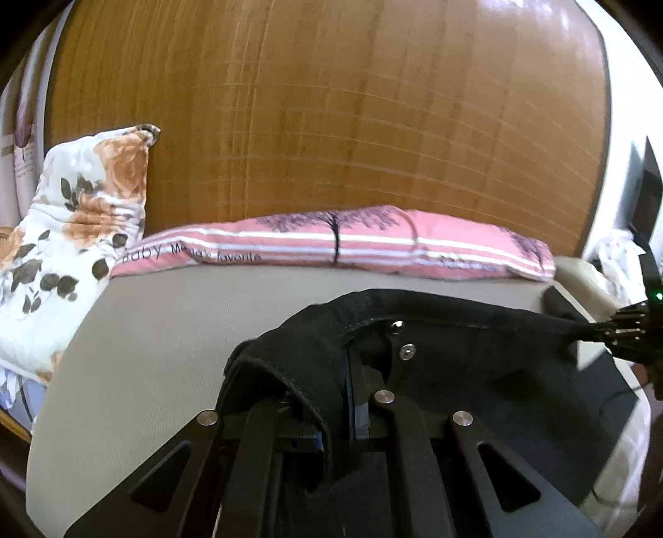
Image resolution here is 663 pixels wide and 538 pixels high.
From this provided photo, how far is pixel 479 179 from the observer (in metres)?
0.555

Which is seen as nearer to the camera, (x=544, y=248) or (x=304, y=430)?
(x=304, y=430)

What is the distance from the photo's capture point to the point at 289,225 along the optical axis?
41.1cm

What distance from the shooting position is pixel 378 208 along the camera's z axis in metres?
0.482

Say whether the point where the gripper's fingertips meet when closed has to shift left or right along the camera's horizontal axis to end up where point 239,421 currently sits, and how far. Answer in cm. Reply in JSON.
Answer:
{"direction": "left", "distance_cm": 3.1}

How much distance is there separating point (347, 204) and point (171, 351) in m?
0.472

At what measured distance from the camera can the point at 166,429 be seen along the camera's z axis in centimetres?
17.4

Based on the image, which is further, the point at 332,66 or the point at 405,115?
the point at 405,115

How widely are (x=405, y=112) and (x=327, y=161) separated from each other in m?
0.210

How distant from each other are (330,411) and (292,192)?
528mm

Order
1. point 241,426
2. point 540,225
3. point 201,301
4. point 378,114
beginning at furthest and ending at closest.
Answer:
point 540,225
point 378,114
point 201,301
point 241,426

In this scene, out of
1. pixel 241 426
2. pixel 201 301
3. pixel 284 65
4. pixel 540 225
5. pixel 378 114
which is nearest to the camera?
pixel 241 426

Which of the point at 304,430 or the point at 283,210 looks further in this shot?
the point at 283,210

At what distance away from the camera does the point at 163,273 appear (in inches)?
14.31

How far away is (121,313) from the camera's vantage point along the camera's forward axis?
275 millimetres

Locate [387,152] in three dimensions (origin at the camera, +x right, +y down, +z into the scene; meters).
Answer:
(0.122, -0.284, 0.508)

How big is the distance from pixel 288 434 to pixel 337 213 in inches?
16.56

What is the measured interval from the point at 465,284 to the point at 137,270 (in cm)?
62.5

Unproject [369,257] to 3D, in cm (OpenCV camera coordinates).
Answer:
(6.2, -3.9, 42.8)

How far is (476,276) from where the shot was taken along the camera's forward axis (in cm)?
48.6

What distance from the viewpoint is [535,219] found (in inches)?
24.87

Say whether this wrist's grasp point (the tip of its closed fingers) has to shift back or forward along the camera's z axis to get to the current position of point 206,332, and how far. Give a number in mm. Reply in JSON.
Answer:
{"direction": "forward", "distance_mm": 158}

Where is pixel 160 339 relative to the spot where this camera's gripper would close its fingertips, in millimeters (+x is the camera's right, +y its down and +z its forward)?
(-216, 41, 130)

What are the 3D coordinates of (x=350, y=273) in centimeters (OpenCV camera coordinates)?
(3.1, -1.1, 43.6)

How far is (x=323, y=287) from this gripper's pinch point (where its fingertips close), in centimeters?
26.9

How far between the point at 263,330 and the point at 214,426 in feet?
0.831

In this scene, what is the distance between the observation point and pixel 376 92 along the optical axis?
0.424 m
